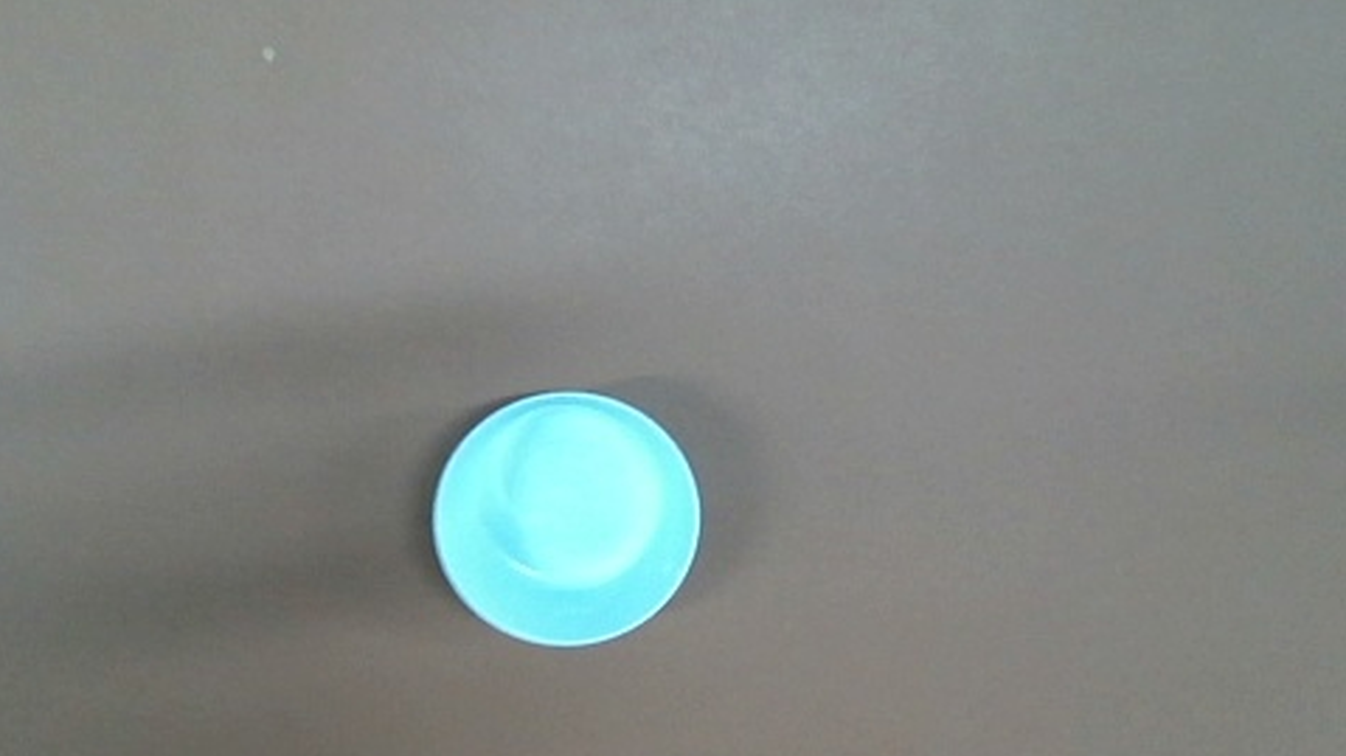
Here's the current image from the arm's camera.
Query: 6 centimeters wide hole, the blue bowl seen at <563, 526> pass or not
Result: nope
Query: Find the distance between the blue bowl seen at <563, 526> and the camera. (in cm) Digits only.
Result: 53.4
